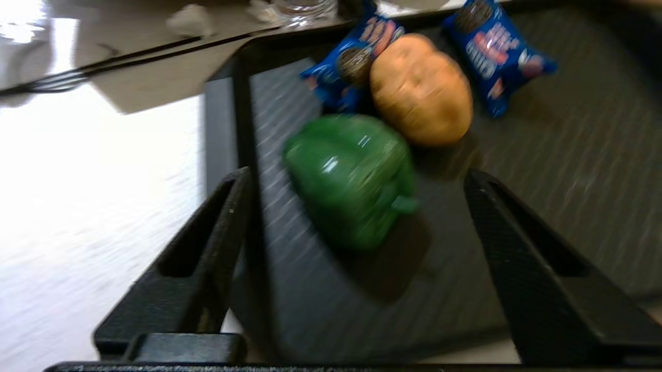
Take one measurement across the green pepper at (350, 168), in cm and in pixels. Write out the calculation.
Actual size ≈ 9.1 cm
Endpoints: (323, 116), (386, 234)
Size in pixels = √((386 − 323)² + (234 − 116)²) = 134 px
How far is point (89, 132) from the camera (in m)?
0.33
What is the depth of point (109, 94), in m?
0.35
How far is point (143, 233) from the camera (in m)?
0.28
